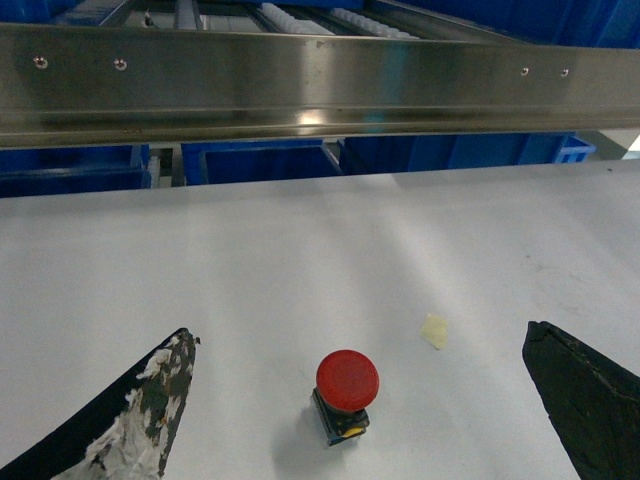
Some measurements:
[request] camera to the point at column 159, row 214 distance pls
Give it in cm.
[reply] 42.4 cm.
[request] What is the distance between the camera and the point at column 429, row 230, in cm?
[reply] 46.5 cm.
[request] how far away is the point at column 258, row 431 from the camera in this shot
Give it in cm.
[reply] 28.2 cm.
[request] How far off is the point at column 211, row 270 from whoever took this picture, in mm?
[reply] 380 mm.
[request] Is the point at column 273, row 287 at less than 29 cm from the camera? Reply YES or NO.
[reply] NO.
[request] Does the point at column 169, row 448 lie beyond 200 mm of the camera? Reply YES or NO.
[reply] NO.
